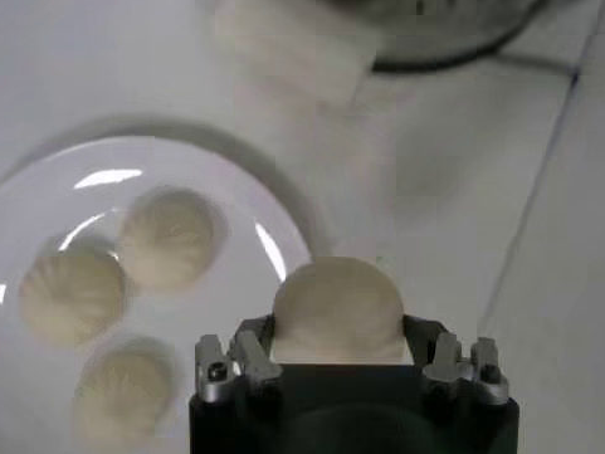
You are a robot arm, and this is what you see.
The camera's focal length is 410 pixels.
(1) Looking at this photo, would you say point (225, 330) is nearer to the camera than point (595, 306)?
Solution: no
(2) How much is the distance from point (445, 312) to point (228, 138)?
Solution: Just about 31.5 cm.
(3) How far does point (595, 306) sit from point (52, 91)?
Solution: About 52.5 cm, straight-line.
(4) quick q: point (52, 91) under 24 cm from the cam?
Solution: no
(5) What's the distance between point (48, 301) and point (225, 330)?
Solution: Around 16.1 cm.
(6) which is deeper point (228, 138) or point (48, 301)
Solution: Point (228, 138), by depth.
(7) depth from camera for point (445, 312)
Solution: Its depth is about 47.9 cm.
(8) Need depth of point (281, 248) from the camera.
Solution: The depth is 41.9 cm.
